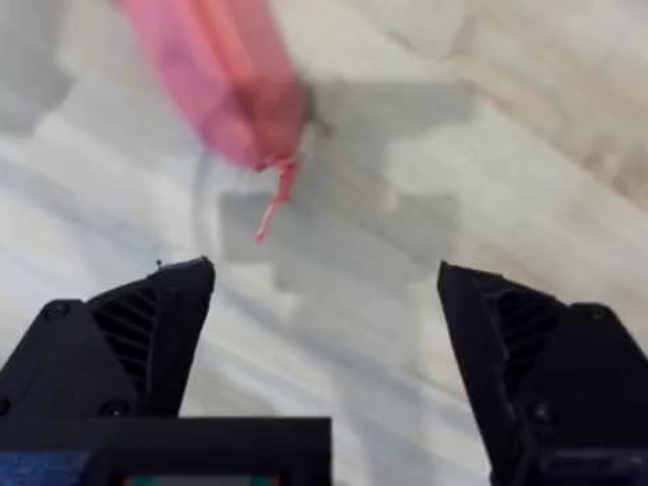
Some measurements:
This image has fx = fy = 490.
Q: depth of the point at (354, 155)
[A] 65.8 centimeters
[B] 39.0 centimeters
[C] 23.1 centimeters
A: B
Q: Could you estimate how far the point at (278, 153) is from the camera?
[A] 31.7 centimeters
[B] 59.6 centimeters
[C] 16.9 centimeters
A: A
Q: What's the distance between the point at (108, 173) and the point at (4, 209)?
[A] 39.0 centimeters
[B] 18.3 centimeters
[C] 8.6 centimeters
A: C
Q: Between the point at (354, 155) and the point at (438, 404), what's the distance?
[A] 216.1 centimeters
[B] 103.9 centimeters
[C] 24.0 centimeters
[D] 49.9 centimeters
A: C
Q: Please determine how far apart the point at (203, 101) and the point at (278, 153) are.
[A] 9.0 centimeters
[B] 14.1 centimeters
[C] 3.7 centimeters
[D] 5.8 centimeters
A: D
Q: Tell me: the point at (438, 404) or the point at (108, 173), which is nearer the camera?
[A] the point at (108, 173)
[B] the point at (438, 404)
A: A
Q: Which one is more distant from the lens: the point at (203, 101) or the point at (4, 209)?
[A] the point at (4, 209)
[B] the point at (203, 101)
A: A
